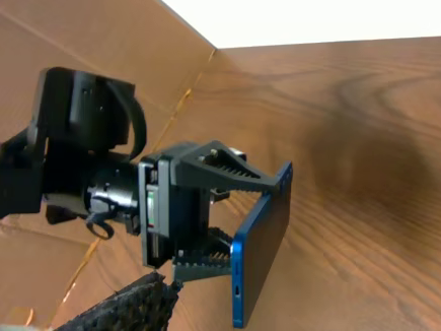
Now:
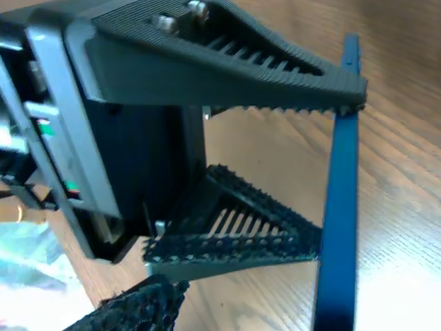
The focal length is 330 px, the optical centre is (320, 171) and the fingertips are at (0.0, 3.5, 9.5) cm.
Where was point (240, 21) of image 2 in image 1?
[231, 157]
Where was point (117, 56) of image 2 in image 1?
[185, 170]
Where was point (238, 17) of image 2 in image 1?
[230, 155]
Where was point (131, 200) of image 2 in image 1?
[173, 231]
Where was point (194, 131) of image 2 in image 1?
[204, 207]
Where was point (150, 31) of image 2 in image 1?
[196, 162]
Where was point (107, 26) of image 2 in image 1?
[183, 160]
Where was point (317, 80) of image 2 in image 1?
[257, 180]
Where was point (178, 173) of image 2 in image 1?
[193, 228]
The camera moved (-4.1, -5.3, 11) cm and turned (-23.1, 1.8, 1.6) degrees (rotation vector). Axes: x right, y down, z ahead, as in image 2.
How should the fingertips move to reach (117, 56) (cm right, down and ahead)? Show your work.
In image 1: (185, 170)
Lens distortion: too large to triangulate
Depth ≈ 8.4 cm
Right of the camera = (x − centre x) × depth / focal length = (117 − 320) × 8.4 / 330 = -5.2 cm
Down from the camera = (y − centre y) × depth / focal length = (56 − 171) × 8.4 / 330 = -2.9 cm
Offset = (right, down, depth) − fingertips = (-5.2, -2.9, 8.4) − (0.0, 3.5, 9.5) = (-5.2, -6.4, -1.1) cm
Would closing now pinch that exact spot? no
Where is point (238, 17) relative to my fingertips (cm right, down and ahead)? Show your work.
In image 1: (230, 155)
Lens distortion: too large to triangulate
Depth ≈ 12.1 cm
Right of the camera = (x − centre x) × depth / focal length = (238 − 320) × 12.1 / 330 = -3.0 cm
Down from the camera = (y − centre y) × depth / focal length = (17 − 171) × 12.1 / 330 = -5.6 cm
Offset = (right, down, depth) − fingertips = (-3.0, -5.6, 12.1) − (0.0, 3.5, 9.5) = (-3.0, -9.1, 2.6) cm
Would closing now pinch that exact spot? no
